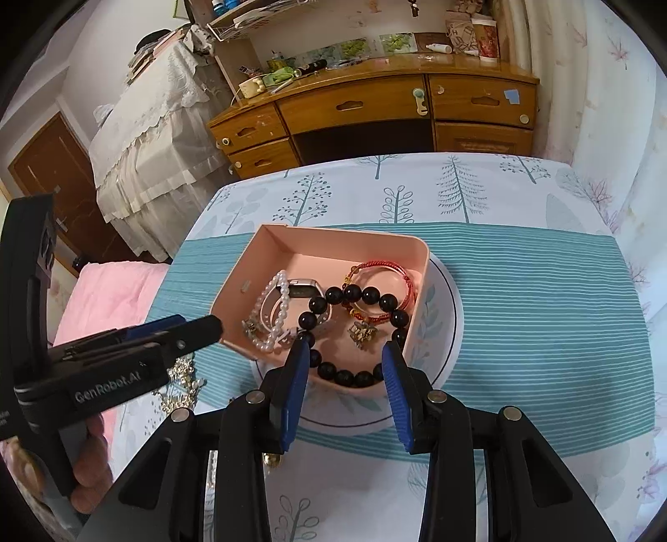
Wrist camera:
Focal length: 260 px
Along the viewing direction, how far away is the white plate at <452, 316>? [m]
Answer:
0.202 meters or so.
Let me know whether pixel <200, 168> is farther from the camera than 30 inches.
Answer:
Yes.
